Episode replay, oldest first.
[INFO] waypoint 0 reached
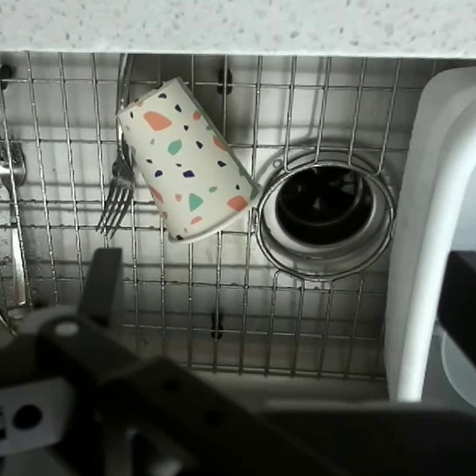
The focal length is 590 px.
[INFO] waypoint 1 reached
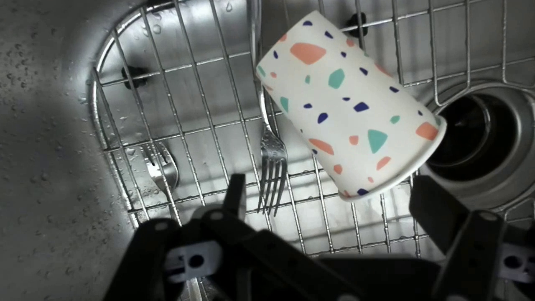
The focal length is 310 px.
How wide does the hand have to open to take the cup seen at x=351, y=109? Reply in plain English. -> Around 6.6 centimetres across.
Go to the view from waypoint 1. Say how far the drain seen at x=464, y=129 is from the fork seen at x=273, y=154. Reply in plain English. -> About 22.3 centimetres, straight-line.
